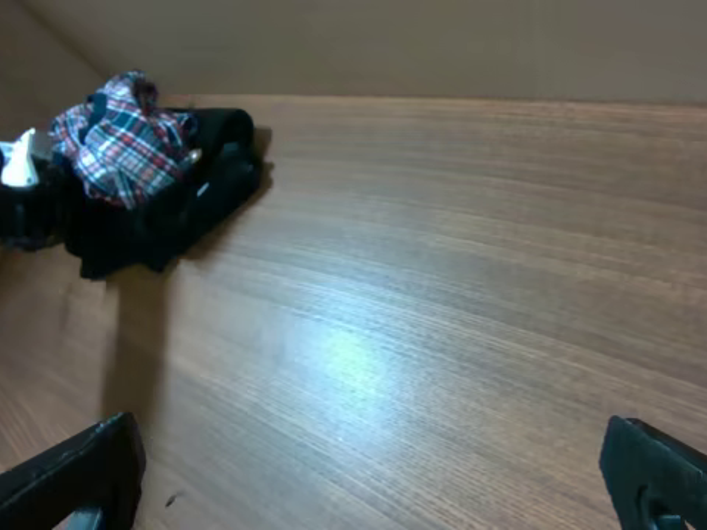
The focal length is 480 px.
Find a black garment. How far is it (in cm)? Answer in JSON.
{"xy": [118, 237], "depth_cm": 59.2}
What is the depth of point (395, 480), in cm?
36.0
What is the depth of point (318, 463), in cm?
39.3
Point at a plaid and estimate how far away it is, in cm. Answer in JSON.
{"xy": [128, 159], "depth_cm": 53.2}
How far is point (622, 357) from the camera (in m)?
0.34
